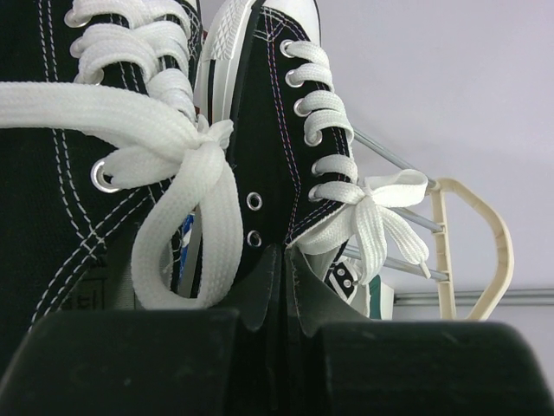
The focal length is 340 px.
The distance from the camera to the spot at pixel (215, 57) is 6.0 inches.
By my estimate, the spot at pixel (483, 30) is 12.2 inches from the camera.
From where the picture was taken, the spot at pixel (139, 204) is about 3.5 inches away.
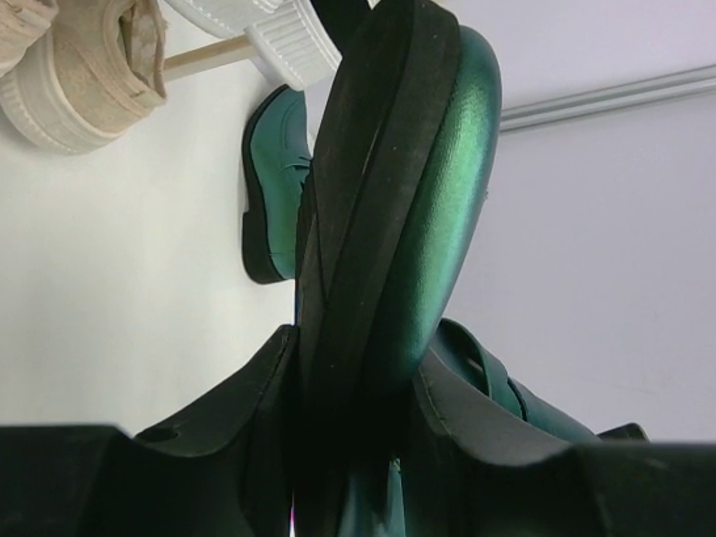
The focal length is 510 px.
The distance from the camera to the spot at pixel (613, 191) is 30.7 inches.
By my estimate, the spot at pixel (531, 66) is 29.9 inches from the camera.
From where the picture was taken, the spot at pixel (142, 375) is about 17.4 inches away.
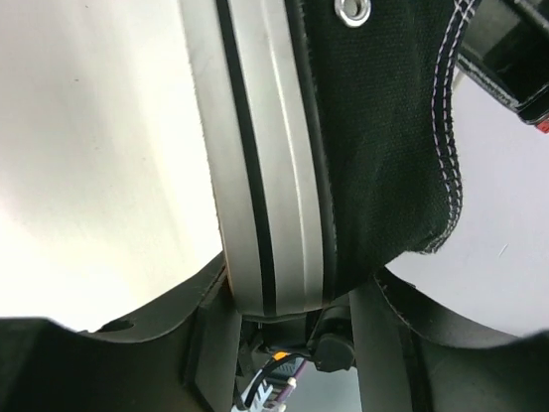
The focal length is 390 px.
The distance from the camera to the spot at pixel (473, 285) is 24.3 inches.
By my estimate, the spot at pixel (266, 114) is 3.0 inches from the camera.
From where the picture was taken, the spot at pixel (133, 252) is about 11.0 inches away.
